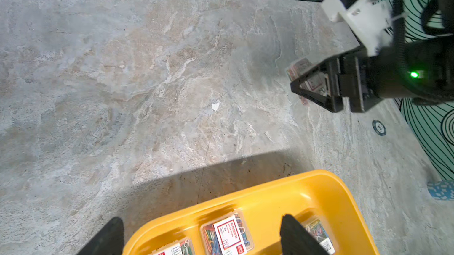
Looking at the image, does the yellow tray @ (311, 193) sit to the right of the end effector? yes
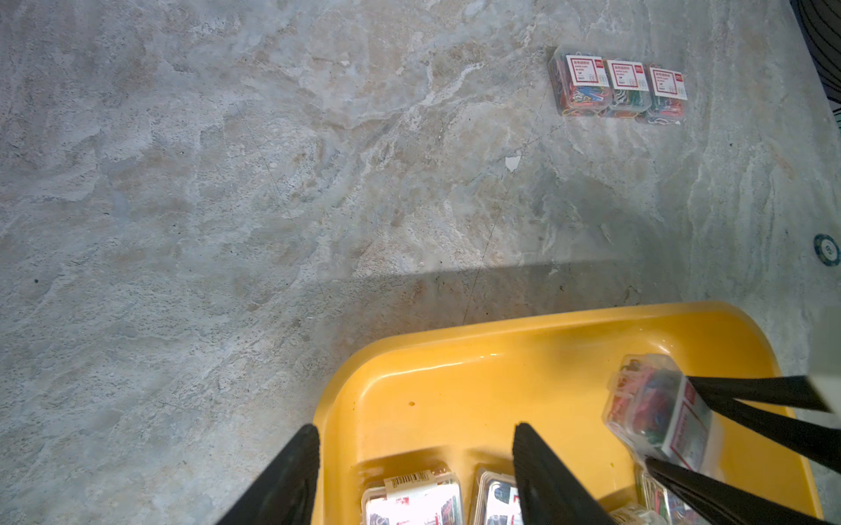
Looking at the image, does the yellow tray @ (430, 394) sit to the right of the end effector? yes
